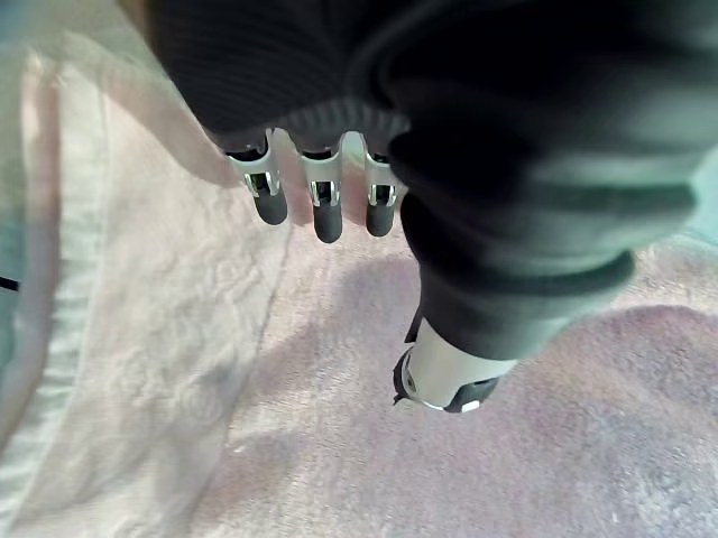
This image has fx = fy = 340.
**Question:** Which one is less deep in the scene, the spot at column 121, row 209 or the spot at column 654, row 55?
**Answer:** The spot at column 654, row 55 is nearer the lens.

**Question:** So which is further, the spot at column 390, row 92 or the spot at column 79, row 58?
**Answer:** That would be the spot at column 79, row 58.

**Question:** Tell me the distance from the viewpoint to the spot at column 489, row 306.
**Answer:** About 0.061 meters.

**Question:** How far is the spot at column 45, row 218 from me, looking through this camera?
**Answer:** I'd estimate 0.186 meters.

**Question:** Find the depth of the spot at column 52, row 86.
**Answer:** Its depth is about 0.192 meters.

